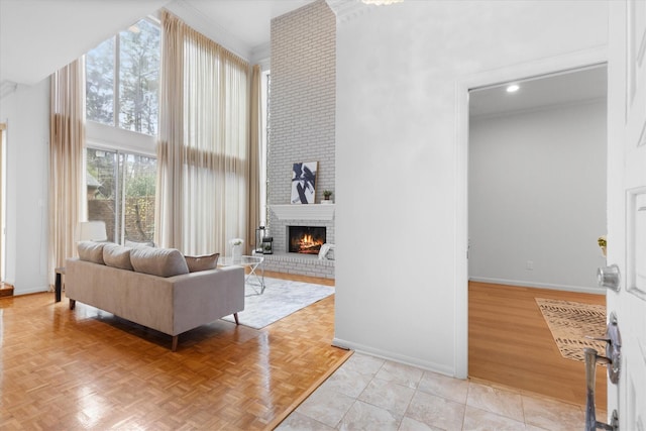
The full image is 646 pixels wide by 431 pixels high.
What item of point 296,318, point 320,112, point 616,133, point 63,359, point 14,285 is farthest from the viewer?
point 320,112

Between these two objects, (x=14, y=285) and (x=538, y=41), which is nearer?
(x=538, y=41)

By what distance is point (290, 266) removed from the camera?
19.2 feet

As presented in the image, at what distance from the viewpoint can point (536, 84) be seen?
3.82 metres

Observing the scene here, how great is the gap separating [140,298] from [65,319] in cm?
127

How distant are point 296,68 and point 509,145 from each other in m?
4.21

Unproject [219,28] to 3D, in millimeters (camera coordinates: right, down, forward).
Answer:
(-2231, -4026, 6617)

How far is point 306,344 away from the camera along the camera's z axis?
264 centimetres

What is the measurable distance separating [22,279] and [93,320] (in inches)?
69.1

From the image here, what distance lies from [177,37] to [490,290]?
22.6ft

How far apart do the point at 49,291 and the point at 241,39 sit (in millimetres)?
6165

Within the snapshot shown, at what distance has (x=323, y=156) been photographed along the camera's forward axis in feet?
19.3

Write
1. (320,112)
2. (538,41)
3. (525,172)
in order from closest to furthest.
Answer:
(538,41)
(525,172)
(320,112)

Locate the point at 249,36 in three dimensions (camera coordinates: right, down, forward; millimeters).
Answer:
(-1671, -4080, 7008)

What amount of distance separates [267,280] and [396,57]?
393 cm

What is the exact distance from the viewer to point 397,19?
2.31 metres

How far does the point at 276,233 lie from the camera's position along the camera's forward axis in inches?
255

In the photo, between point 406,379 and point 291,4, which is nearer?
point 406,379

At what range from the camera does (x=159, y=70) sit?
5.50 meters

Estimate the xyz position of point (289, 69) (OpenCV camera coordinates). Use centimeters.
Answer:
(-70, -302, 634)

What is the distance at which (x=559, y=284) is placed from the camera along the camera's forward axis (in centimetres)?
457

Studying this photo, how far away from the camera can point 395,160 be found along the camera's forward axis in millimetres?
2312

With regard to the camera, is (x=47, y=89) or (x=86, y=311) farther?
(x=47, y=89)
